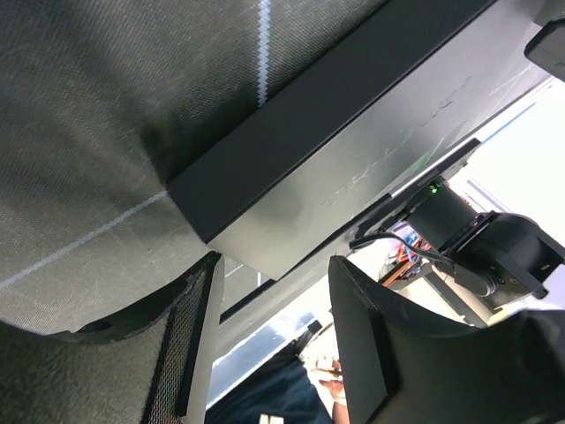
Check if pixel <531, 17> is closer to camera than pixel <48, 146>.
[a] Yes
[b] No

b

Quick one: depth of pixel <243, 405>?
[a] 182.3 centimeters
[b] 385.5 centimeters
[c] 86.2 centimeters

c

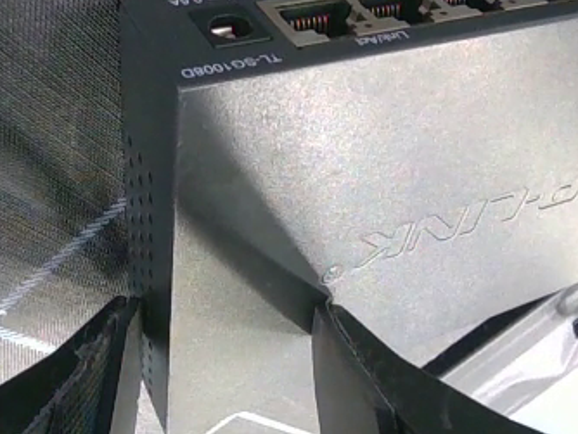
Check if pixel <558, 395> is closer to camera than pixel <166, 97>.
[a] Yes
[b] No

b

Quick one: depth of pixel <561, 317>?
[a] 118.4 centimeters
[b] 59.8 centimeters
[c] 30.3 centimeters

c

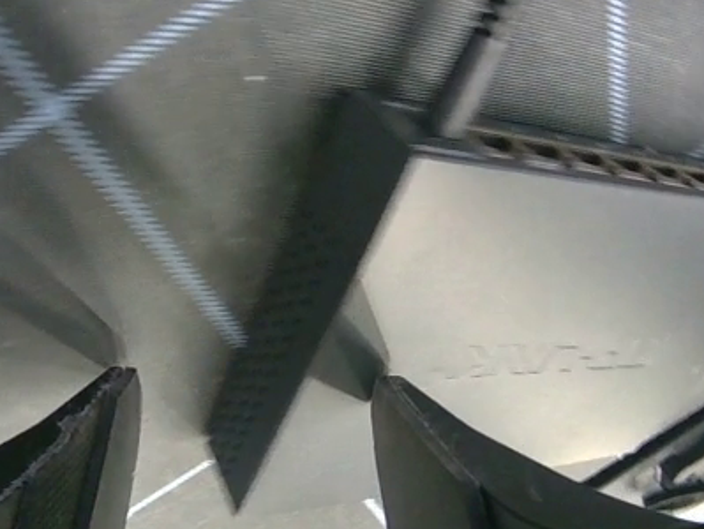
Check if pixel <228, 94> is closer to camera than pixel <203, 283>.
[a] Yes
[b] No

a

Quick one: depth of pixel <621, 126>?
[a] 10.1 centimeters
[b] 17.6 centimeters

b

